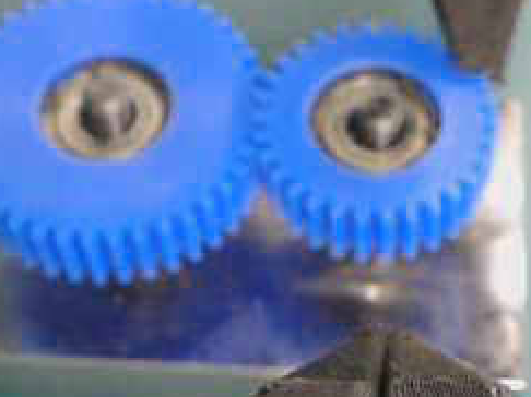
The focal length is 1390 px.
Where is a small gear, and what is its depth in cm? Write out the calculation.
Pixel: (370, 127)
Opposite edges: (256, 143), (494, 143)
Span in the image = 494 - 256 = 238 px
True span: about 5.8 cm
Distance from the camera = focal length * true span / span in the image = 1390 * 5.8 / 238 = 33.9 cm
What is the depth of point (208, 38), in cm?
35.4
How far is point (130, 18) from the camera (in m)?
0.356
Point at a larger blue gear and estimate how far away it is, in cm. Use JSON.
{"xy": [84, 219], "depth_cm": 32.4}
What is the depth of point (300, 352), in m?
0.369
